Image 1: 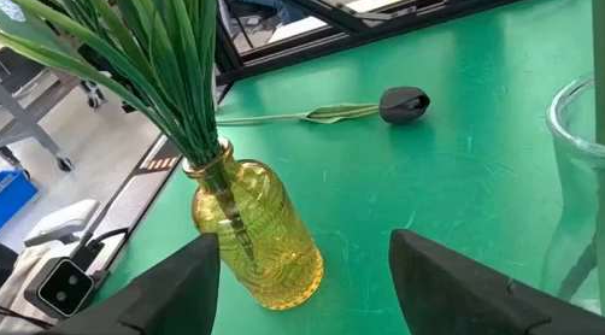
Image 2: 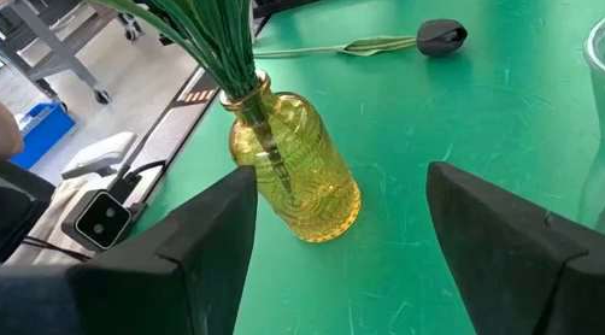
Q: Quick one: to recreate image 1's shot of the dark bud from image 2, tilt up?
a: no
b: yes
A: b
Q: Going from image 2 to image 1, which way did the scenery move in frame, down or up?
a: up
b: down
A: b
